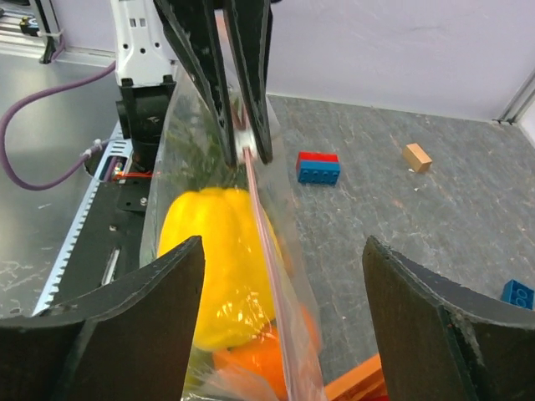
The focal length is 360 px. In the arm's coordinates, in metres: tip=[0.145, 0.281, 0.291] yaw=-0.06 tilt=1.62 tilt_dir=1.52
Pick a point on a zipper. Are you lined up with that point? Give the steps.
Zipper: at (260, 220)
Where the gripper would land, going straight down: (265, 302)
Gap right in the image ≈ -0.010 m
Gap up in the image ≈ 0.006 m
Image right, in the arm's axes = (cos(yaw), sin(yaw)) = (cos(-0.06), sin(-0.06)) = (0.998, -0.060)
Image up, in the arm's axes = (-sin(yaw), cos(yaw)) = (0.060, 0.998)
Move = gap right × image right + gap up × image up = -0.010 × (0.998, -0.060) + 0.006 × (0.060, 0.998) = (-0.010, 0.007) m
Goal = tip + move = (0.145, 0.281) + (-0.010, 0.007) = (0.135, 0.288) m
Length of the move = √((-0.010)² + 0.007²) = 0.012 m
Lined up (within 0.02 m)? 0.012 < 0.02, so yes
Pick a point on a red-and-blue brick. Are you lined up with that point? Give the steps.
Red-and-blue brick: at (318, 166)
Where the gripper would land, going straight down: (265, 302)
Gap right in the image ≈ 0.097 m
Gap up in the image ≈ 0.333 m
Image right, in the arm's axes = (cos(yaw), sin(yaw)) = (cos(-0.06), sin(-0.06)) = (0.998, -0.060)
Image up, in the arm's axes = (-sin(yaw), cos(yaw)) = (0.060, 0.998)
Move = gap right × image right + gap up × image up = 0.097 × (0.998, -0.060) + 0.333 × (0.060, 0.998) = (0.117, 0.327) m
Goal = tip + move = (0.145, 0.281) + (0.117, 0.327) = (0.262, 0.608) m
Length of the move = √(0.117² + 0.327²) = 0.347 m
Lined up (within 0.02 m)? 0.347 ≥ 0.02, so no
